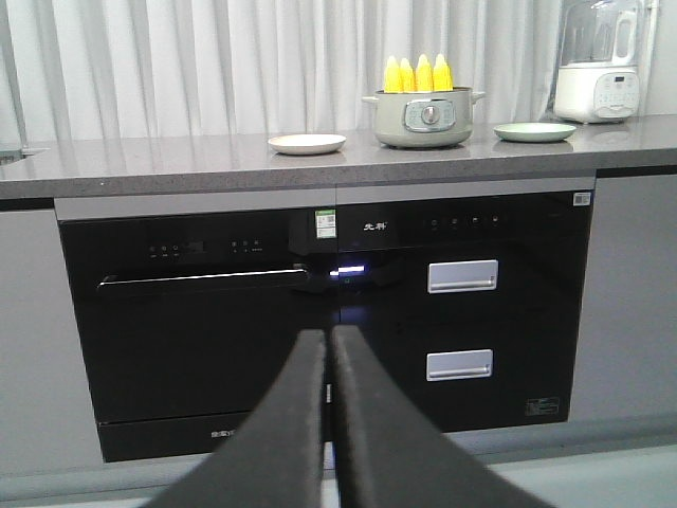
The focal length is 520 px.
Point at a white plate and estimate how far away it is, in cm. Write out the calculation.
Location: (323, 145)
Endpoints: (269, 144), (342, 144)
Size in pixels = 342 − 269 = 73 px
Real size ≈ 17.6 cm
Distance from the camera = focal length × real size ÷ size in pixels = 520 × 17.6 ÷ 73 = 125.4 cm
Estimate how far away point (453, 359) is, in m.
1.299
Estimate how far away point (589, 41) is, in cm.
161.4
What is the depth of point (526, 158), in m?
1.138
